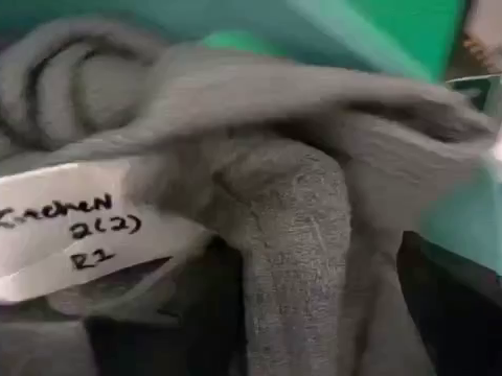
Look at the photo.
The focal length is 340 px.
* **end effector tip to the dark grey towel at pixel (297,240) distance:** 1in
